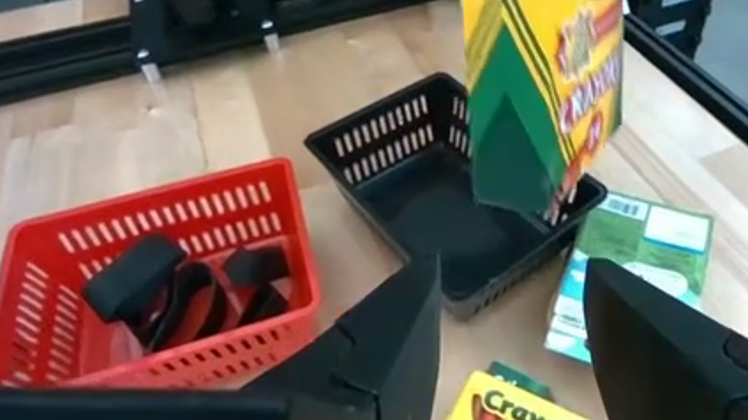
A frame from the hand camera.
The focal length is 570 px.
Is the black basket located at (392, 150) at a distance of less than 20 centimeters from the tips of the gripper fingers?
Answer: no
i need the depth for the red basket located at (228, 210)
Give it in centimetres.
Answer: 34 centimeters.
can u tell if the red basket located at (228, 210) is left or right of gripper
Answer: Looks like left.
